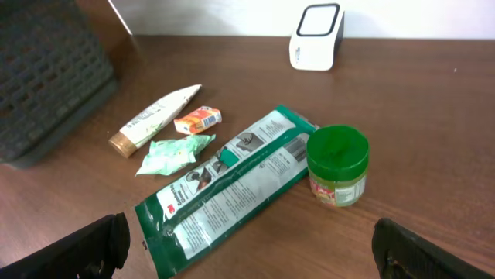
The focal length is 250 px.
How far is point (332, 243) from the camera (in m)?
0.289
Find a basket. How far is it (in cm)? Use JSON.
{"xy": [56, 67], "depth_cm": 56.1}
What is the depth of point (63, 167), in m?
0.526
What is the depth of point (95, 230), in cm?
7.9
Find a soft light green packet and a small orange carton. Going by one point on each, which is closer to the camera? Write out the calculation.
Soft light green packet: pixel (172, 153), depth ≈ 41.2 cm
Small orange carton: pixel (205, 116), depth ≈ 45.6 cm
Depths: 41.2 < 45.6
Answer: soft light green packet
